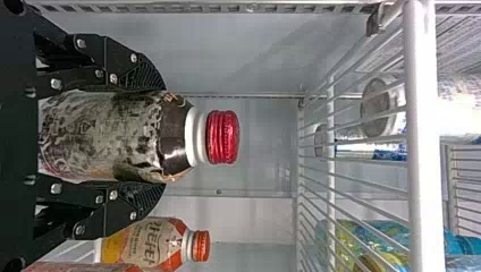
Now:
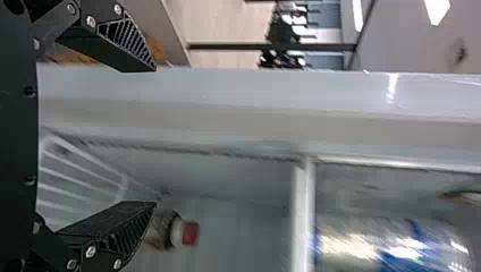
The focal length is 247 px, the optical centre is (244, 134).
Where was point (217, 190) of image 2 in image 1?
[224, 84]
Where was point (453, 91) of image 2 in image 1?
out of view
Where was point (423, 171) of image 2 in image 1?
out of view
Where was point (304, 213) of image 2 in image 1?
[430, 66]
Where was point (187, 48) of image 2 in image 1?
out of view
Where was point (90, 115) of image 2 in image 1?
out of view
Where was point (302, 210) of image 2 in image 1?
[427, 61]
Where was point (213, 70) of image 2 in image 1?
out of view
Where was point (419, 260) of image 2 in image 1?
out of view
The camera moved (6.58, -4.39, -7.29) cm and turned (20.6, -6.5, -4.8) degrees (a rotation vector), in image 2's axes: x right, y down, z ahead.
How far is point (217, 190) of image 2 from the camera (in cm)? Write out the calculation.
Same point in image 1: (224, 84)
Lens distortion: small
With the camera's turn undone = (224, 84) rotated by (-20.6, 6.5, 4.8) degrees = (253, 174)
Disparity in x = 253 − 217 = 36 px
Pixels from centre = 253 − 244 = 9 px
Depth = (focal length × move right − pixels from centre × move ahead) / disparity = (247 × 6.58 − 9 × (-7.29)) / 36 = (1625.26 − (-65.61)) / 36 = 1690.87 / 36 = 47.0 cm
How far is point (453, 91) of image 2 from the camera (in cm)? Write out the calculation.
Same point in image 1: out of view, so can't triangulate
Depth by eye ≈ 17.5 cm
